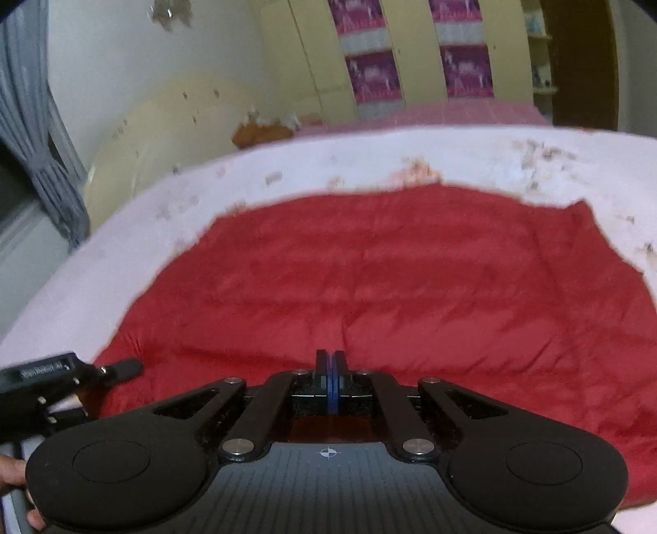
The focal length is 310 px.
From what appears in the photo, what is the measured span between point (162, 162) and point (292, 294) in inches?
55.09

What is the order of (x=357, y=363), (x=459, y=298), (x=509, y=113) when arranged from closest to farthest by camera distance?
(x=357, y=363)
(x=459, y=298)
(x=509, y=113)

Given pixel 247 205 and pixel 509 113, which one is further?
pixel 509 113

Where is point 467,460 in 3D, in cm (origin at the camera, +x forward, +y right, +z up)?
(5.1, 2.9, -3.7)

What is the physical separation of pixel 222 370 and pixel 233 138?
1849mm

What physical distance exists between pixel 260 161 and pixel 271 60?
81.79 inches

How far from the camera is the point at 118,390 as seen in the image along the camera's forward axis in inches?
6.81

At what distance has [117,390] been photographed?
0.173m

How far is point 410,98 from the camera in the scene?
79.20 inches

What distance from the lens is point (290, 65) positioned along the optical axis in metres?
2.036

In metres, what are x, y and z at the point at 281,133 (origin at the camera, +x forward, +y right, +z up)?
(1.713, -0.305, 0.926)

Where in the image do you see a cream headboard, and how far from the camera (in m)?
(172, 135), 1.227 m

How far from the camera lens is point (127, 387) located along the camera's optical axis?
175 mm

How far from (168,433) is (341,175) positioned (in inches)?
18.34

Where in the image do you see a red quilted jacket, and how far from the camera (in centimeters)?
(390,279), 20.4 centimeters

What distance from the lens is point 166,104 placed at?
1150 millimetres

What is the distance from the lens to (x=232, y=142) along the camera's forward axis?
1656 mm

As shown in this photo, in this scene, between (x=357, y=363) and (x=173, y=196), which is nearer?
(x=357, y=363)

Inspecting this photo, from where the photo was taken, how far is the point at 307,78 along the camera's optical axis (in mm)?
2097
